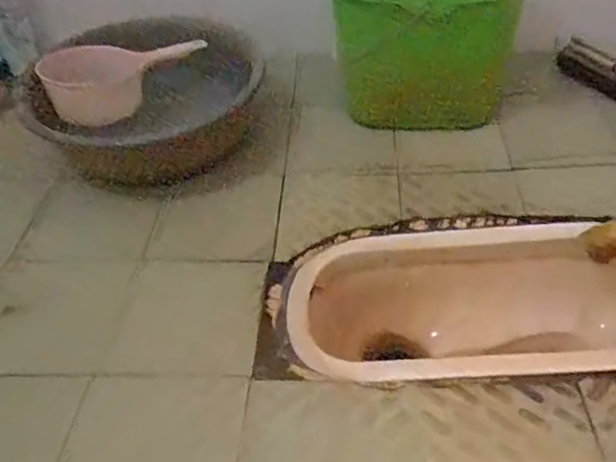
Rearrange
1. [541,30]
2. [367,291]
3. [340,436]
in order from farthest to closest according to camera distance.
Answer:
[541,30] → [367,291] → [340,436]

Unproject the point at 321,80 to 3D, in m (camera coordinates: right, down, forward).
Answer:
(0.027, -0.281, 1.062)

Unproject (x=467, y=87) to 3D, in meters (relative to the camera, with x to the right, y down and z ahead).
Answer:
(0.290, -0.260, 1.013)

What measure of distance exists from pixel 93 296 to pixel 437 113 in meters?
0.693

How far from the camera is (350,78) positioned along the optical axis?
100.0 cm

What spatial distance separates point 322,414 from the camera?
66.9 cm

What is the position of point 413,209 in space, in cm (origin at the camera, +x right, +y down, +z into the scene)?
(17.7, -3.6, 94.4)

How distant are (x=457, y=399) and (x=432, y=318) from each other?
1.083 feet

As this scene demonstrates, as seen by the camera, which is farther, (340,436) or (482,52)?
(482,52)

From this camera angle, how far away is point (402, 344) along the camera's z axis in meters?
1.002

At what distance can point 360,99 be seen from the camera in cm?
101.0

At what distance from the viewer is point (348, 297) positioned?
923 millimetres

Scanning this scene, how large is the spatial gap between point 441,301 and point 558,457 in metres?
0.410

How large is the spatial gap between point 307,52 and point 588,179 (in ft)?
1.845

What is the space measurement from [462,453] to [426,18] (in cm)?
69.5

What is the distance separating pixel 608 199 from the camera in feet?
3.105

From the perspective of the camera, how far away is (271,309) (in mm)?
822

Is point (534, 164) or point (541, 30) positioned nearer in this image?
point (534, 164)

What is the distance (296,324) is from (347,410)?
0.168 meters

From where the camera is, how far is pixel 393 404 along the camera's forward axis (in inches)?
26.56

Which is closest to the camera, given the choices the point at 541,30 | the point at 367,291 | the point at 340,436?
the point at 340,436

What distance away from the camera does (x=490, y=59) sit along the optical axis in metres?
1.000
